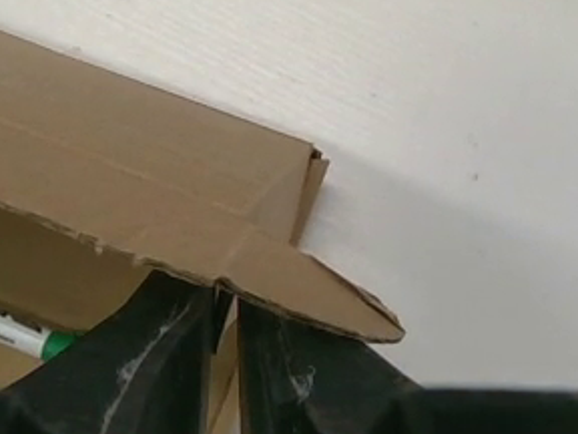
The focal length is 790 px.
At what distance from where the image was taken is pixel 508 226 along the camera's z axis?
0.273 m

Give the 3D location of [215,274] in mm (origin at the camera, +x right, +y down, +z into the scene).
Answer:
(-10, 8, 106)

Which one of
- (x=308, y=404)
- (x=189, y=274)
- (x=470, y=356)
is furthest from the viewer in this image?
(x=470, y=356)

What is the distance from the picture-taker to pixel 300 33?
28.4cm

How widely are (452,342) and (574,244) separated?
0.176 feet

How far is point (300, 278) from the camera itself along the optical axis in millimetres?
113

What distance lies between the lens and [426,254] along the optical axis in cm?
27.0

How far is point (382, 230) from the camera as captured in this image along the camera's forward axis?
10.68 inches

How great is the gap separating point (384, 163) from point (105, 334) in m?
0.190

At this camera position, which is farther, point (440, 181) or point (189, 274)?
point (440, 181)

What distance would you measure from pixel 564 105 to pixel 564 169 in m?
0.023

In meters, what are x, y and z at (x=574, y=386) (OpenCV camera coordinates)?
(0.092, 0.054, 0.264)

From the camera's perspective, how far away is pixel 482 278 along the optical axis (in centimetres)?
26.9

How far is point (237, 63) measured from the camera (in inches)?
11.07

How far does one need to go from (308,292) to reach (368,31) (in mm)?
194

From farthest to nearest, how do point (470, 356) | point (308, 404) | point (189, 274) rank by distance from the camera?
1. point (470, 356)
2. point (189, 274)
3. point (308, 404)

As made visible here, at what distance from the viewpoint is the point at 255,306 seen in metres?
0.110

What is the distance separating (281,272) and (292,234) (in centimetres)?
15.0

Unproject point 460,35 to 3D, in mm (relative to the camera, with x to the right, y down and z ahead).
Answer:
(62, -66, 285)

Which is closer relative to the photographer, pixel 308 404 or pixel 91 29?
pixel 308 404

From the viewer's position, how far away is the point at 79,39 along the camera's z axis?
0.282 m

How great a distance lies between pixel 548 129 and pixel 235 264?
7.80 inches
